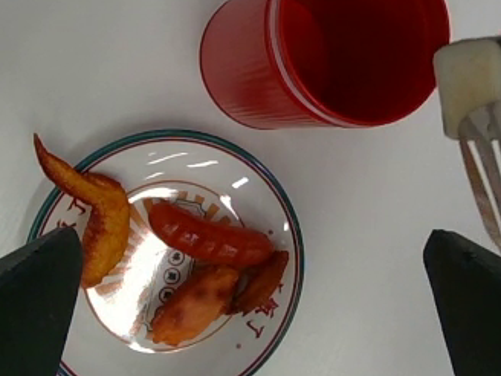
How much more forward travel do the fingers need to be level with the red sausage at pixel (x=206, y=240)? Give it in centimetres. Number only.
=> 14.7
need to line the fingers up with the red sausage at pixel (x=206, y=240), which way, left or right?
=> left
